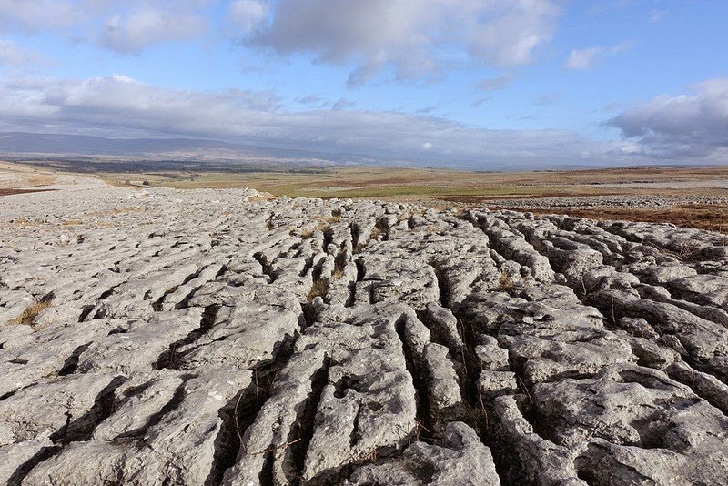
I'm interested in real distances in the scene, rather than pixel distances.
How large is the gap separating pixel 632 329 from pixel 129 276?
67.3 feet

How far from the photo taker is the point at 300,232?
96.6ft

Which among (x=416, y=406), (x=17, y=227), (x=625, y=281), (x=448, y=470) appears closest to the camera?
(x=448, y=470)

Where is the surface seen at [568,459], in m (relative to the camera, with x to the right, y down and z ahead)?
(3.91, 4.14, 7.56)

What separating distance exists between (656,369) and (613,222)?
2122 cm

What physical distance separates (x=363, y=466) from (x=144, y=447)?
455 cm

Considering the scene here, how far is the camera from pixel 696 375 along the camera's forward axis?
10234mm

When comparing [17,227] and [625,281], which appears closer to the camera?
[625,281]

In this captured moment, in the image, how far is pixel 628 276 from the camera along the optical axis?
56.1ft

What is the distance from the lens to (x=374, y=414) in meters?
9.05

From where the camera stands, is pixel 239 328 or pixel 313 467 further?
pixel 239 328

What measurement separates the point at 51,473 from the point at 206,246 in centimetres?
1795

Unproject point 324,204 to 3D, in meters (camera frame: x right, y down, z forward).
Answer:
(-4.58, -4.47, 45.66)

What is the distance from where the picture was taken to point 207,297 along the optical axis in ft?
53.1

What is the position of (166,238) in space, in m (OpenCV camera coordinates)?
(-13.35, -0.28, 26.64)

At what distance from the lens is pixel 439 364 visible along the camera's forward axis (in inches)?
437

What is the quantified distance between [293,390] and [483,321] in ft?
24.1

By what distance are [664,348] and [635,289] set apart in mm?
5225

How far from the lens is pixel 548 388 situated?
9742mm

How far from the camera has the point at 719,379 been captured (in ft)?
34.0

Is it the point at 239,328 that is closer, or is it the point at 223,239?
the point at 239,328

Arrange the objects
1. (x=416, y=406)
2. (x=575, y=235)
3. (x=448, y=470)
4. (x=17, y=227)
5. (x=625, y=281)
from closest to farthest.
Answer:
(x=448, y=470) → (x=416, y=406) → (x=625, y=281) → (x=575, y=235) → (x=17, y=227)

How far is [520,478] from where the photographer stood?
7.58m
